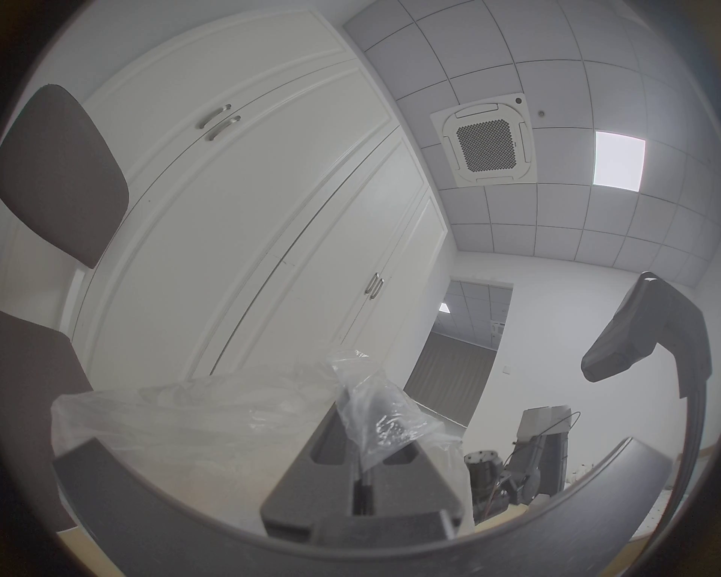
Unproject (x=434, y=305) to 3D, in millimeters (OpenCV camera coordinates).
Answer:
(1039, 229, 2632)

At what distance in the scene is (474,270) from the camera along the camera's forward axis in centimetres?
264.1

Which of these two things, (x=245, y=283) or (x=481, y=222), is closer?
(x=245, y=283)

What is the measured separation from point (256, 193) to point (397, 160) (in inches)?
27.26

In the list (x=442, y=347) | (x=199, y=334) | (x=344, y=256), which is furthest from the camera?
(x=442, y=347)

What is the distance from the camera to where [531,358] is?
5.402 feet

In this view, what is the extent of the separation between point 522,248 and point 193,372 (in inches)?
129.08

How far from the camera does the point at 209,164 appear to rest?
359 mm

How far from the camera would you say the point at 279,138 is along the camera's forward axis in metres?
0.464

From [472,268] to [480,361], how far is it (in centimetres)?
411.2

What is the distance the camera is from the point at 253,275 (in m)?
0.500

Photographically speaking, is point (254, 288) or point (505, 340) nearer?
point (254, 288)

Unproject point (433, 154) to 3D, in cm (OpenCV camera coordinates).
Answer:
(80.0, -147.8, 180.3)

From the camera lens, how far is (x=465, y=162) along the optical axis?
5.351ft

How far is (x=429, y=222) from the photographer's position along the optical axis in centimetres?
110.0

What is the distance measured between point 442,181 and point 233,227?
7.767ft

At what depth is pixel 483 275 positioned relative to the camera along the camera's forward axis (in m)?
2.514

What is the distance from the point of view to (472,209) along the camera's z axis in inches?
84.54

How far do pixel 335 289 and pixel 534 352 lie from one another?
2345 mm

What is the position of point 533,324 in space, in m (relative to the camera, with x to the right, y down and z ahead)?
(2.027, 0.412, 1.793)

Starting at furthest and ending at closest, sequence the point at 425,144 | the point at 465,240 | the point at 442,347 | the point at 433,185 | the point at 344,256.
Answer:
the point at 442,347, the point at 465,240, the point at 433,185, the point at 425,144, the point at 344,256

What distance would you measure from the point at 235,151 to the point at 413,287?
1.001 m

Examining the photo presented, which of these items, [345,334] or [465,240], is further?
[465,240]
